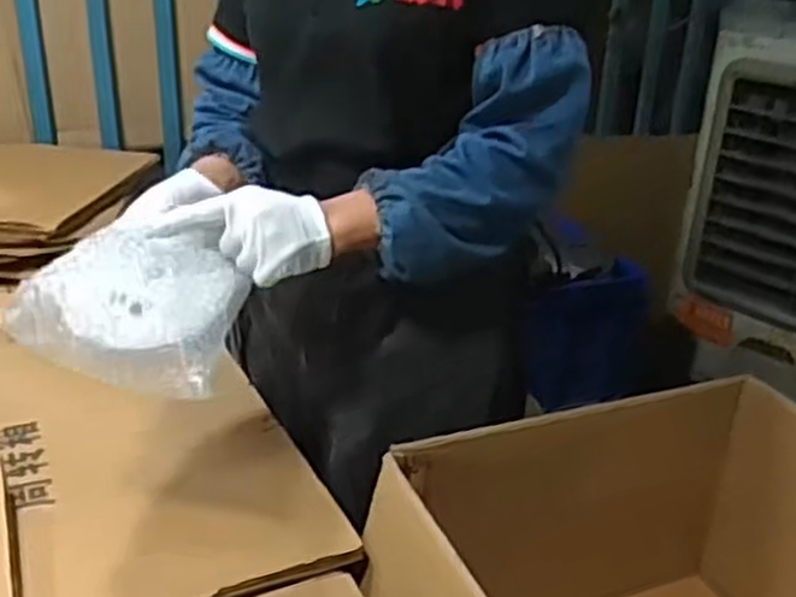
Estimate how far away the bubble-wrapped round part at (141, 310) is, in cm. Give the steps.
Opposite edges: (2, 310), (240, 310)
True size ~ 18.5 cm
Size in pixels = 240 - 2 = 238 px
Focal length ~ 870 px
Depth = focal length * true size / size in pixels = 870 * 18.5 / 238 = 67.6 cm
